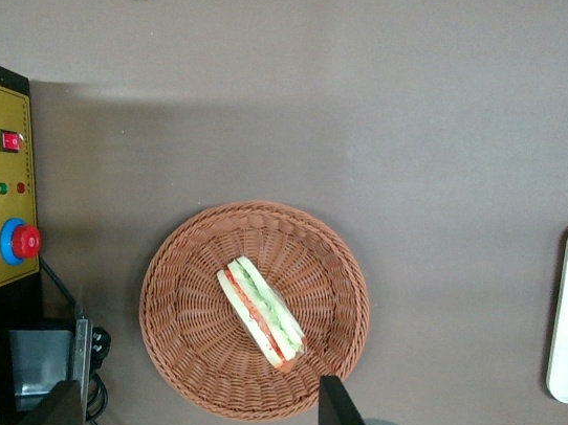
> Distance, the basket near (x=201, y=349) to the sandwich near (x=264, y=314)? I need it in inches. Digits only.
5.6
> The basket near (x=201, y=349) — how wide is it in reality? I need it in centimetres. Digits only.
28.9
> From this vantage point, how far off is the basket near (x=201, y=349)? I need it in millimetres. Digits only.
567
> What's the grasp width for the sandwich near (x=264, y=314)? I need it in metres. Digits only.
0.053
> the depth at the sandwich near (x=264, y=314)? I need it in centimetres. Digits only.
47.5
